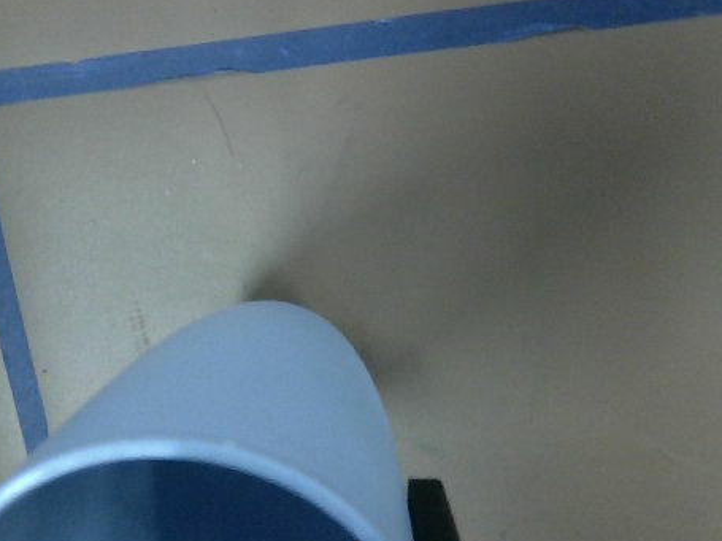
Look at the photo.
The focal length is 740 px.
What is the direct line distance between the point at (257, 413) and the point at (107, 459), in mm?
The vector from the point at (257, 413) to the point at (107, 459) has a length of 26 mm.

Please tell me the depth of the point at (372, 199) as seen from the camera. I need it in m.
The estimated depth of the point at (372, 199) from the camera is 0.208 m.

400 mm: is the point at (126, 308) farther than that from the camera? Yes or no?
No.

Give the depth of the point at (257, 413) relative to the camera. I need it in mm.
Seen from the camera, the point at (257, 413) lies at a depth of 128 mm.

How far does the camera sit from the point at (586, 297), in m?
The depth of the point at (586, 297) is 0.209 m.

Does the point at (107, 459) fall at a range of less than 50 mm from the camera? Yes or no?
No.

